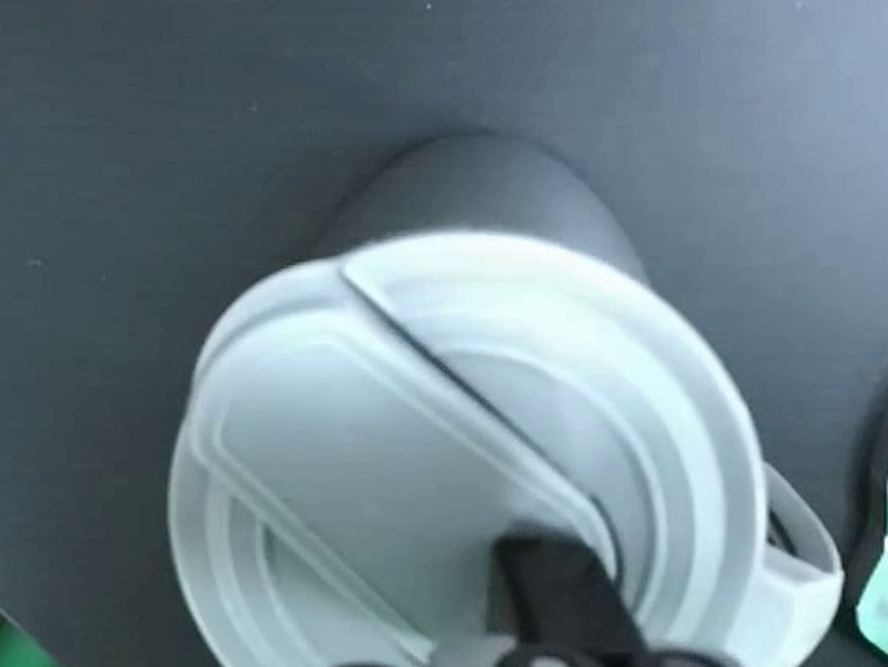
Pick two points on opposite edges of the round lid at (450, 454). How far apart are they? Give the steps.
Physical size ≈ 8.6 cm
Endpoints: (171, 489), (748, 418)
Size in the image = √((748 − 171)² + (489 − 418)²) = 581 px
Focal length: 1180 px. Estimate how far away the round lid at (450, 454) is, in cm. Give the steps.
Depth = focal length × physical size / size in the image = 1180 × 8.6 / 581 = 17.5 cm
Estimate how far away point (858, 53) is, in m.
0.358
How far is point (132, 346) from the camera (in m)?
0.419
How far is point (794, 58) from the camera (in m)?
0.360
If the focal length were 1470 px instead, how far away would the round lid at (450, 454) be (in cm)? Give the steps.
Depth = focal length × physical size / size in the image = 1470 × 8.6 / 581 = 21.8 cm
